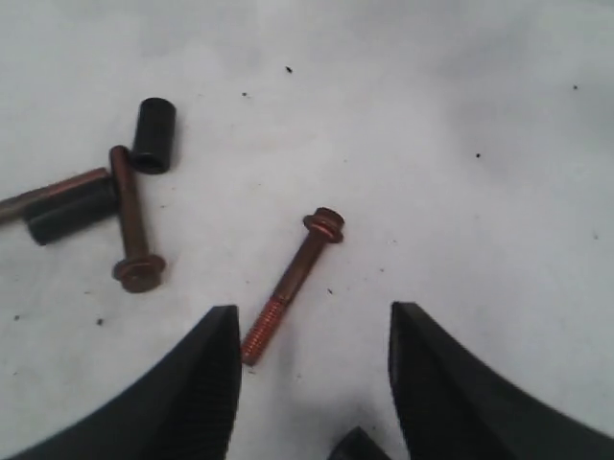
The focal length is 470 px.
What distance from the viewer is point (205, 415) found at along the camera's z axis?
0.086 m

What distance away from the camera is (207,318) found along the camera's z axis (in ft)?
0.348

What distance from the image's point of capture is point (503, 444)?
2.43 inches

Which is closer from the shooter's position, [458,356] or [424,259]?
[458,356]

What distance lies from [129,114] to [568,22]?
0.974 feet

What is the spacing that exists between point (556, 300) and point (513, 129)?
0.336 feet

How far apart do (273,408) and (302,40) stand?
21.1 centimetres

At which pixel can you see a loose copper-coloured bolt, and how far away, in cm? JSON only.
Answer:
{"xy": [294, 285], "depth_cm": 21.1}

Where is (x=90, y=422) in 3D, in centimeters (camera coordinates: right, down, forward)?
(-3.2, 3.1, 7.0)

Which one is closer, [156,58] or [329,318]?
[329,318]

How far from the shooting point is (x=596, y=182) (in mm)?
263

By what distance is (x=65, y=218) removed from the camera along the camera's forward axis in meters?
0.208

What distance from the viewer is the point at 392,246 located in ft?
0.753

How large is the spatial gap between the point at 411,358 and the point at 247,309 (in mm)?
119

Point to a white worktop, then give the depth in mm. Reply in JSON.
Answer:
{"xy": [460, 144], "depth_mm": 266}

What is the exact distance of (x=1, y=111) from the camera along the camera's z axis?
24.3 cm

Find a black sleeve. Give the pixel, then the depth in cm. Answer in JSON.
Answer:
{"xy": [69, 213], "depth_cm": 20.8}

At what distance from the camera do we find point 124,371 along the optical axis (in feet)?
0.623

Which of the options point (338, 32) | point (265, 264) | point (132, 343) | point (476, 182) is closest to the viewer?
point (132, 343)

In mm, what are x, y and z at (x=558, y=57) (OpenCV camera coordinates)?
(164, -100, 312)
